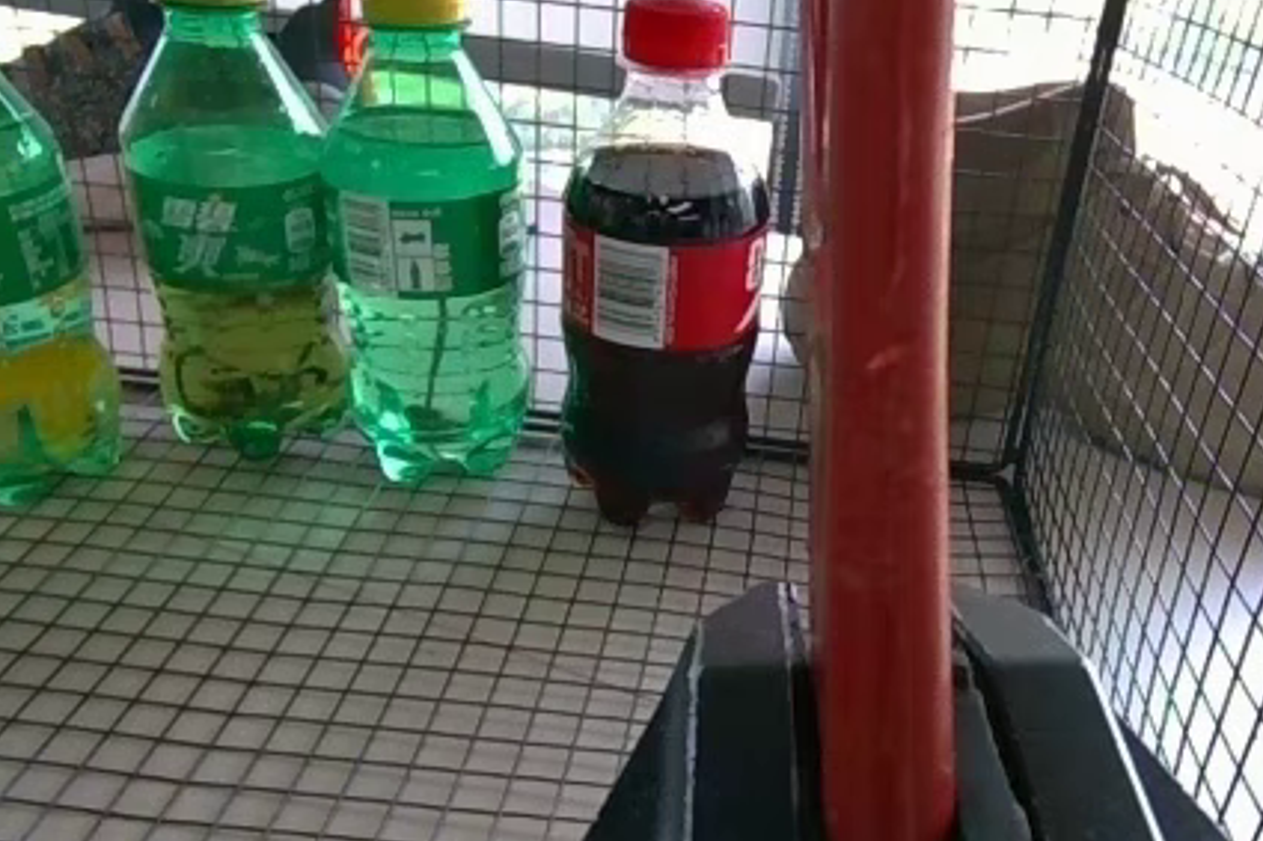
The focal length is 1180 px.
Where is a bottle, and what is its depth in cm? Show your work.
Position in the image: (423, 153)
Edge pixels: (331, 224), (521, 211)
Span in the image = √((521 − 331)² + (224 − 211)²) = 190 px
Actual span ≈ 5.5 cm
Depth = focal length × actual span / span in the image = 1180 × 5.5 / 190 = 34.2 cm
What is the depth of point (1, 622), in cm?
31.2
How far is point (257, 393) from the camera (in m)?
0.38
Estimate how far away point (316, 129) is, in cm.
36.0
